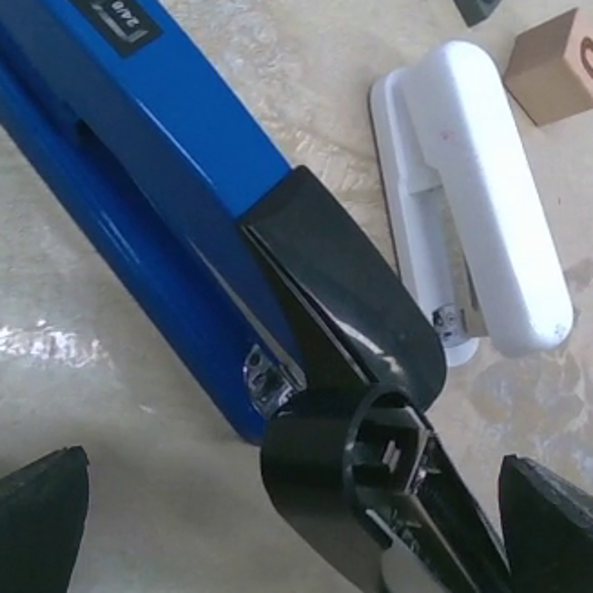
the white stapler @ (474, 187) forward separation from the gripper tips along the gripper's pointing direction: 10.5 cm
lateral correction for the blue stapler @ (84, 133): left 4.9 cm
